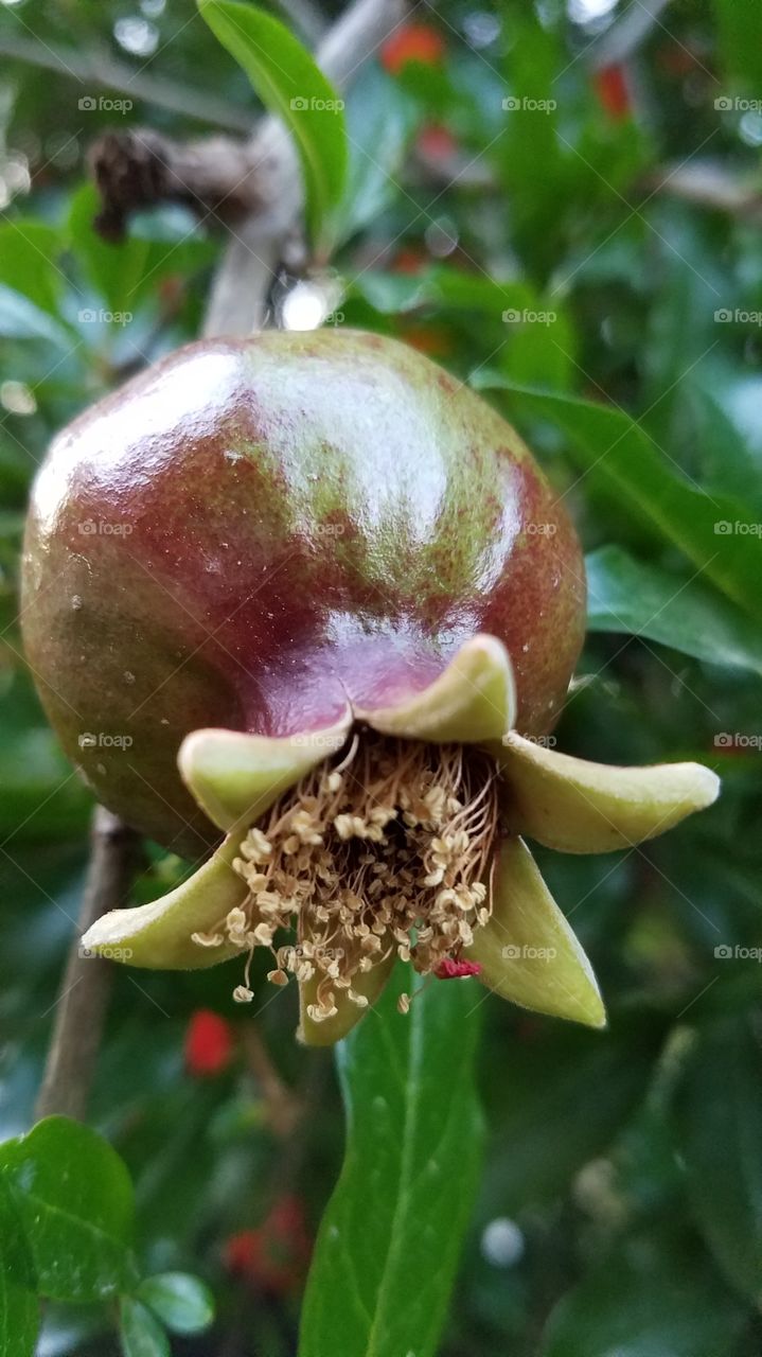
Prompt: the depth at the dried stamen cluster at column 368, row 867?
Response: 5.2 inches

Prompt: What distance separates the young green pomegranate at column 326, row 673 from the camera?
Response: 5.0 inches

Prompt: How far off is point column 713, row 1005 from whoever took this picture?
Response: 7.3 inches

Prompt: Distance between the young green pomegranate at column 326, row 673 and the dried stamen cluster at column 368, row 867 please
Response: 0.7 inches

Prompt: What distance separates point column 464, row 441 from the camera?
Response: 5.2 inches

Prompt: If I'm looking through this camera, how far away is point column 353, row 446?
Response: 5.0 inches

